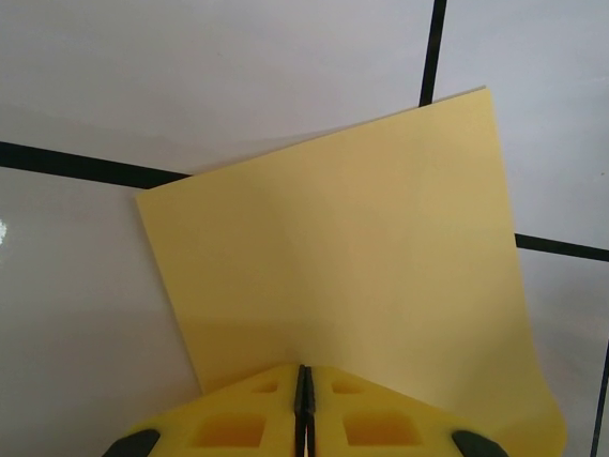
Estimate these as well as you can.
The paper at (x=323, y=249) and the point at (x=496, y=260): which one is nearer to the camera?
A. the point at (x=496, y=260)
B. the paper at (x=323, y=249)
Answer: B.
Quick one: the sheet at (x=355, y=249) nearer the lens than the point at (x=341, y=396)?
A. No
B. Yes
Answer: A.
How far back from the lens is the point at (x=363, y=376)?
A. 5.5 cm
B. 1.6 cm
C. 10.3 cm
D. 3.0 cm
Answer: C.
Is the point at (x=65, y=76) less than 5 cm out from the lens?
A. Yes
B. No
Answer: B.
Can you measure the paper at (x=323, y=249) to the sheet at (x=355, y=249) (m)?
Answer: 0.008 m
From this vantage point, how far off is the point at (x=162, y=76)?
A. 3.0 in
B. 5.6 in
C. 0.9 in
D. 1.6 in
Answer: A.
